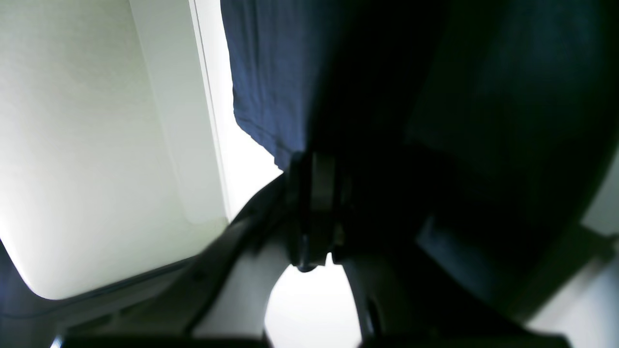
Quick one: depth of the spot at (196, 281)? Give it in m. Number only. -> 0.059
Depth to the spot at (109, 94), please. Give it in m. Number only. -> 0.502
Checking: how far is the spot at (79, 118) from my camera right now? Give it in m. Number only. -> 0.497
From the spot at (312, 236), how far is the spot at (323, 226)? Give it in m. Number only. -> 0.006
Does the spot at (323, 226) lie beyond 0.04 m of the camera? (yes/no) -> yes
How distant is the spot at (196, 281) from the spot at (122, 69)? Give it in m. Number only. -> 0.599
Given the spot at (312, 236) and the spot at (218, 277), return the one farther from the camera. -> spot at (312, 236)
